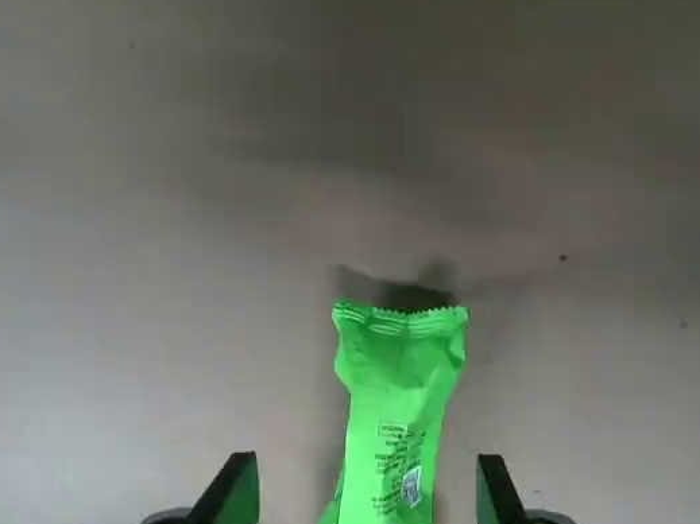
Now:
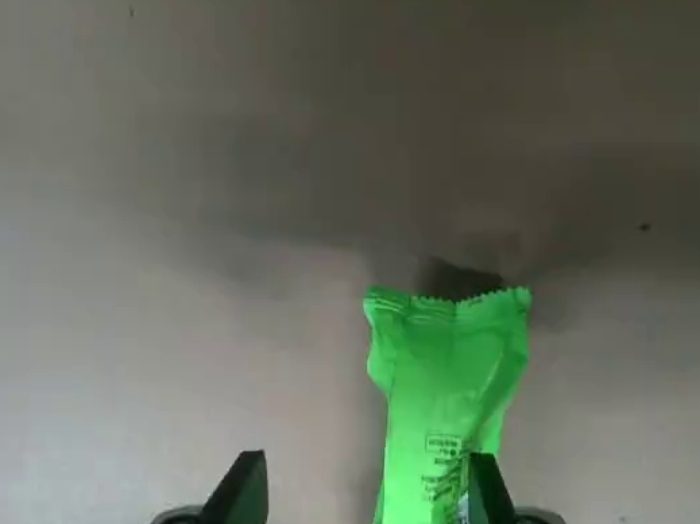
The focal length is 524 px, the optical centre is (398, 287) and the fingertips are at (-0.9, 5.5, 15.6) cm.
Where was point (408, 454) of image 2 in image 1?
[365, 437]
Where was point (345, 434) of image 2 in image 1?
[310, 419]
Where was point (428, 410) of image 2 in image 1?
[382, 402]
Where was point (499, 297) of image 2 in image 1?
[443, 313]
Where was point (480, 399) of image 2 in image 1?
[425, 393]
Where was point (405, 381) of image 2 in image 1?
[364, 379]
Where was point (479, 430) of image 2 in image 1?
[423, 418]
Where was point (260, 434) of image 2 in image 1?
[237, 423]
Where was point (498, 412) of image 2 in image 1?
[439, 404]
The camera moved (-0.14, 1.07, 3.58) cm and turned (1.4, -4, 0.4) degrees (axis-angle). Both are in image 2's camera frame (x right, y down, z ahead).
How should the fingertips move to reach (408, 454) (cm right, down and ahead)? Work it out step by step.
Match in image 1: (365, 437)
Lens distortion: small
With the camera's turn undone = (365, 437) rotated by (-1.4, 4, -0.4) degrees = (403, 451)
Shift in x = 403 - 408 = -5 px, too small to triangulate
Depth by eye ~ 14.5 cm
Right of the camera = (x - centre x) * depth / focal length = (408 - 398) * 14.5 / 524 = 0.3 cm
Down from the camera = (y - centre y) * depth / focal length = (454 - 287) * 14.5 / 524 = 4.6 cm
Offset = (right, down, depth) - fingertips = (0.3, 4.6, 14.5) - (-0.9, 5.5, 15.6) = (1.2, -0.9, -1.1) cm
Would the fingertips close on that exact spot? yes
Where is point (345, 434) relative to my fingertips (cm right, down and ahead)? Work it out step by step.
Match in image 1: (310, 419)
Lens distortion: small
With the camera's turn undone = (310, 419) rotated by (-1.4, 4, -0.4) degrees = (348, 432)
Shift in x = 348 - 345 = 3 px, too small to triangulate
Depth by eye ~ 20.3 cm
Right of the camera = (x - centre x) * depth / focal length = (345 - 398) * 20.3 / 524 = -2.1 cm
Down from the camera = (y - centre y) * depth / focal length = (434 - 287) * 20.3 / 524 = 5.7 cm
Offset = (right, down, depth) - fingertips = (-2.1, 5.7, 20.3) - (-0.9, 5.5, 15.6) = (-1.2, 0.2, 4.7) cm
Would the fingertips close on that exact spot? no
